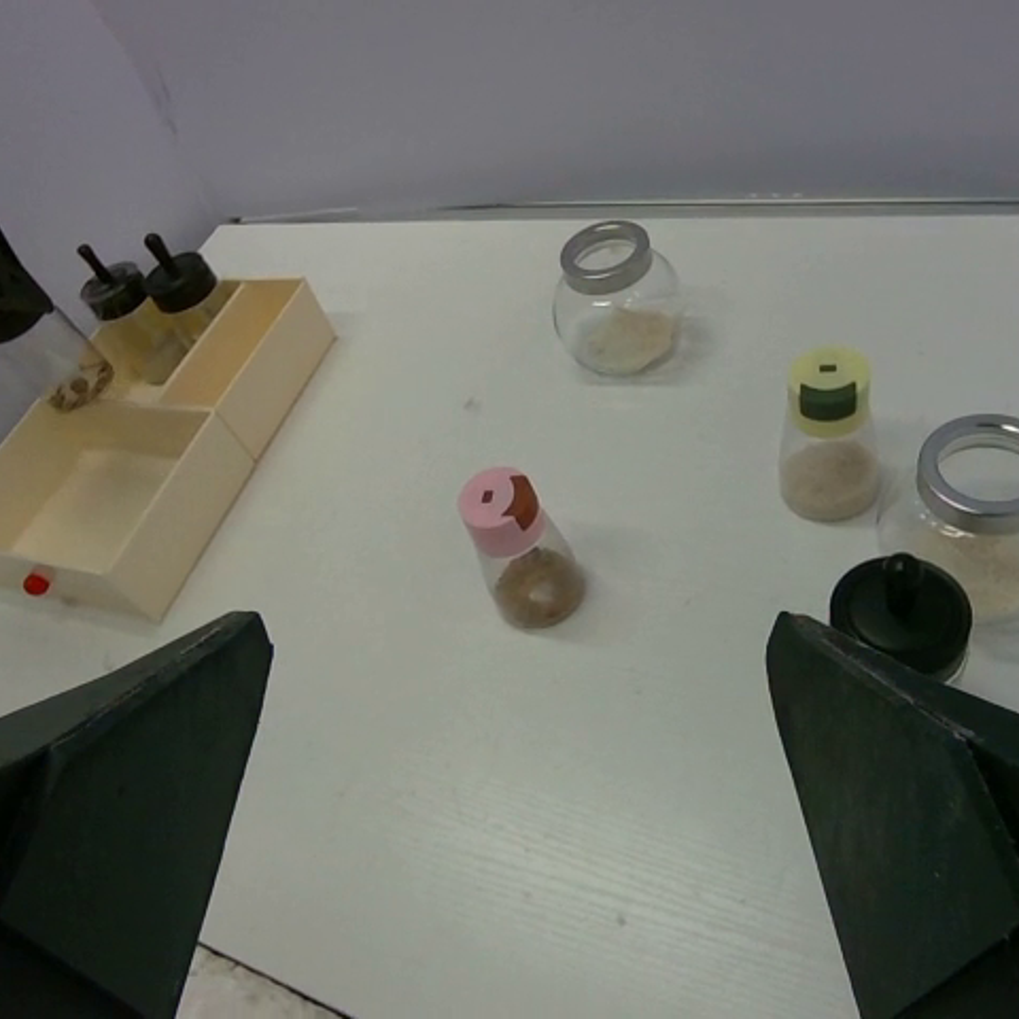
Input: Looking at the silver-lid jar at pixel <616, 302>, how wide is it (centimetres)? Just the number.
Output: 9.8
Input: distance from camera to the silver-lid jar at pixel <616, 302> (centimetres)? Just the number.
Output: 62.3
